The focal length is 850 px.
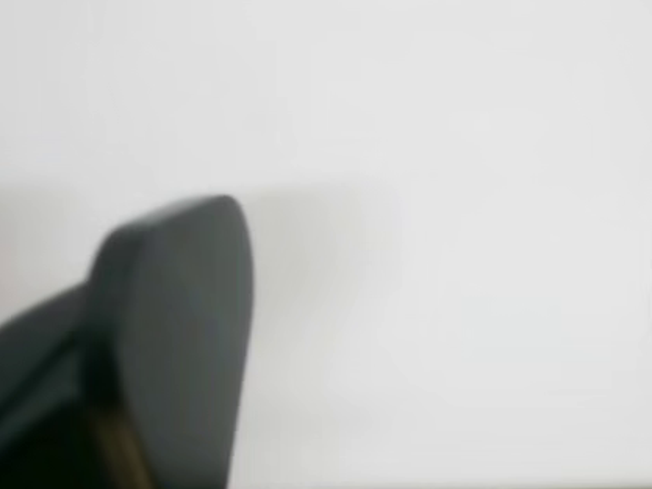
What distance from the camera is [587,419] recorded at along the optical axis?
0.656ft

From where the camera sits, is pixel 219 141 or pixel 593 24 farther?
pixel 219 141

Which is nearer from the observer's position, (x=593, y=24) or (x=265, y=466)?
(x=593, y=24)

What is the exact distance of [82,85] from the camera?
251mm

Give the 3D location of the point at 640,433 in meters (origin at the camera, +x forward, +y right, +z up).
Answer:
(0.193, 0.076, -0.046)

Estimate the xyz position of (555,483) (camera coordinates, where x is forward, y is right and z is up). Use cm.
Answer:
(21.2, 6.0, -6.3)

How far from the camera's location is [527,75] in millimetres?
180

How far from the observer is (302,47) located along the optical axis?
208 mm

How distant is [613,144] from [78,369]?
127 mm

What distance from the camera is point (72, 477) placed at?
3.30 inches

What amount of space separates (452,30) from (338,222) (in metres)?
0.058

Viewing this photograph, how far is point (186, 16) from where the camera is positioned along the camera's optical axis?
223mm

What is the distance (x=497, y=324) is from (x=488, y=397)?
0.072 ft

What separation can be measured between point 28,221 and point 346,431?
12.0 centimetres

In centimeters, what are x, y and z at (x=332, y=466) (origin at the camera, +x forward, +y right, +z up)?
(25.2, 0.3, -6.6)

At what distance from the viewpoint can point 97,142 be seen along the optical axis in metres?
0.256

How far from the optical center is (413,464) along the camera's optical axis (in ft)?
0.769

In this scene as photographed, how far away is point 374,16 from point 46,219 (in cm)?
13.4

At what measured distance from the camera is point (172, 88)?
23.4cm

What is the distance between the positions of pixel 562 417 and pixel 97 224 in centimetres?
14.8
